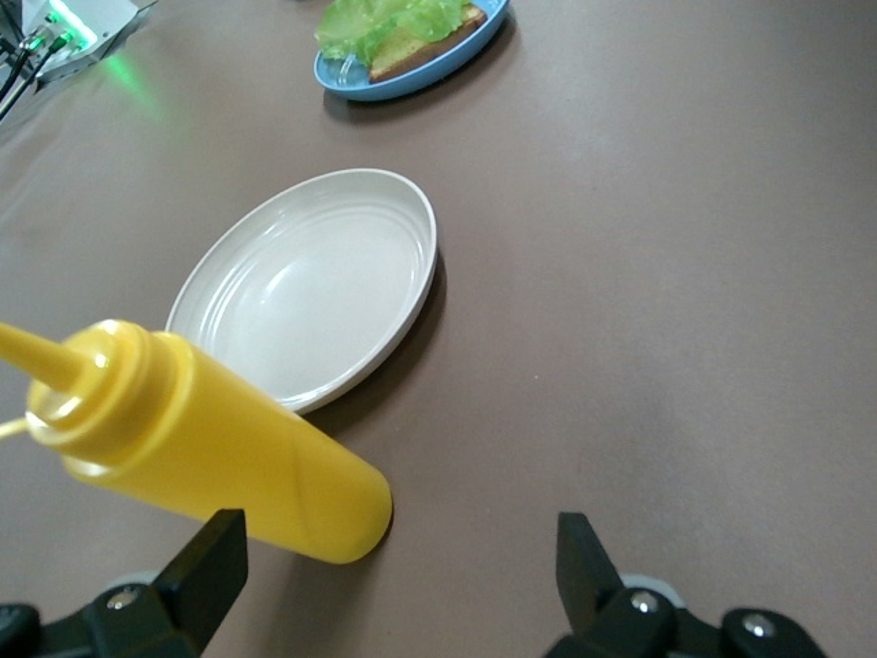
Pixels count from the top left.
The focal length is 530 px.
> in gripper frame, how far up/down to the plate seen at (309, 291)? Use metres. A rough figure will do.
The gripper should go 0.06m up.
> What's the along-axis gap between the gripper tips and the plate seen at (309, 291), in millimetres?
Approximately 200mm.
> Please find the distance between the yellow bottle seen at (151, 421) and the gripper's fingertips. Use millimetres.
approx 79mm
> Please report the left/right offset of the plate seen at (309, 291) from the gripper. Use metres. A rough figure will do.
It comes to 0.08m to the left.
